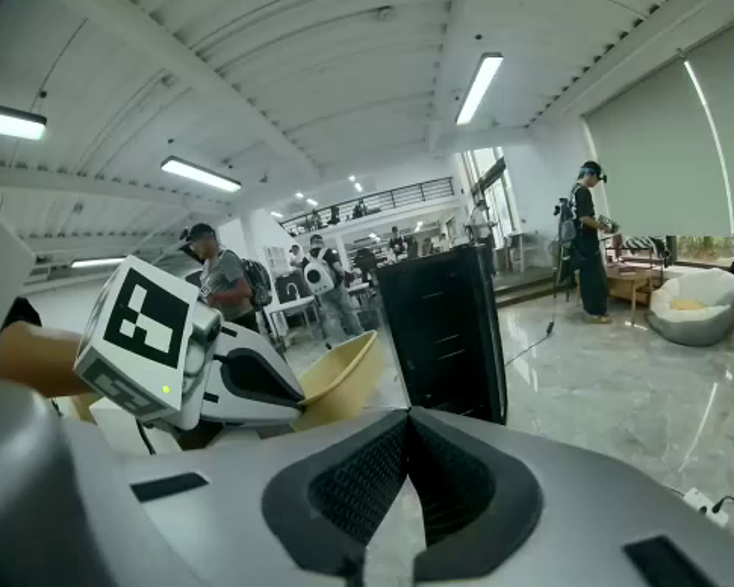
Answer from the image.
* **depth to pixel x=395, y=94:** 223 centimeters.
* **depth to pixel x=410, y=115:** 272 centimeters.
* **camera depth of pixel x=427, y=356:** 100 centimeters.
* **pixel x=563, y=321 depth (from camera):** 206 centimeters.
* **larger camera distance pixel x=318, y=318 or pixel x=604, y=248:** Pixel x=318, y=318.
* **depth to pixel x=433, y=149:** 352 centimeters.
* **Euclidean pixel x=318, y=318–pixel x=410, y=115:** 371 centimeters.
